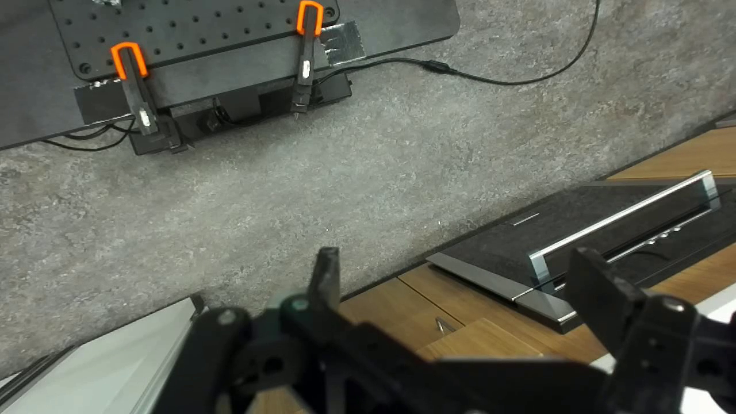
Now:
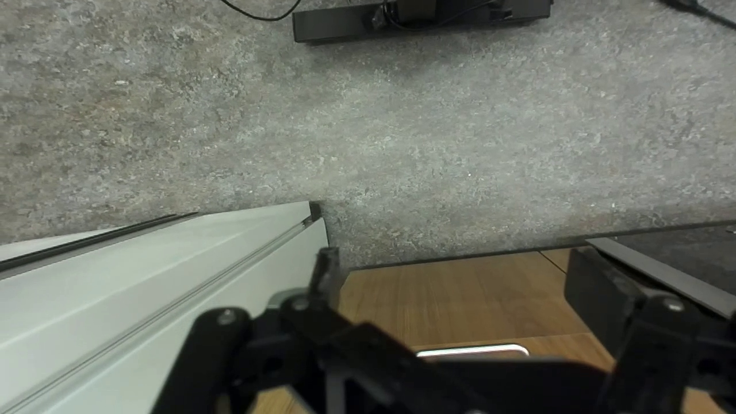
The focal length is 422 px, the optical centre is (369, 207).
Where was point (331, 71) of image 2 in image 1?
[179, 172]
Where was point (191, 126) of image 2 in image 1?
[40, 258]
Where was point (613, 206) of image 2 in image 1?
[439, 223]
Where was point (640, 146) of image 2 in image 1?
[444, 174]
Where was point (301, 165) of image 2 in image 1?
[171, 264]
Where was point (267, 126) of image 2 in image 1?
[126, 237]
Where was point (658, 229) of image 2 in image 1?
[474, 231]
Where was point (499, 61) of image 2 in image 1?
[324, 134]
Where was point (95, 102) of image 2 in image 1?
out of view
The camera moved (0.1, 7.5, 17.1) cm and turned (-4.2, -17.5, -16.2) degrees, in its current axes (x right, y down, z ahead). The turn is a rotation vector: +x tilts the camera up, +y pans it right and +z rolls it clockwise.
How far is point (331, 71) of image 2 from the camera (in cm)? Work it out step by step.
Same point in image 1: (179, 172)
Lens distortion: small
Corrected for the turn = (179, 172) rotated by (4.2, 17.5, 16.2) degrees = (336, 114)
Parallax in y = 114 − 71 = 43 px
Pixels from centre = 114 − 207 = -93 px
Depth = (focal length × move down − pixels from centre × move ahead) ÷ parallax = (422 × 7.5 − (-93) × 17.1) ÷ 43 = (3165 − (-1590.3)) ÷ 43 = 4755.3 ÷ 43 = 110.6 cm
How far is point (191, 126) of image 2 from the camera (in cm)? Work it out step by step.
Same point in image 1: (40, 258)
Lens distortion: small
Corrected for the turn = (40, 258) rotated by (4.2, 17.5, 16.2) degrees = (213, 159)
Parallax in y = 159 − 126 = 33 px
Pixels from centre = 159 − 207 = -48 px
Depth = (focal length × move down − pixels from centre × move ahead) ÷ parallax = (422 × 7.5 − (-48) × 17.1) ÷ 33 = (3165 − (-820.8)) ÷ 33 = 3985.8 ÷ 33 = 120.8 cm
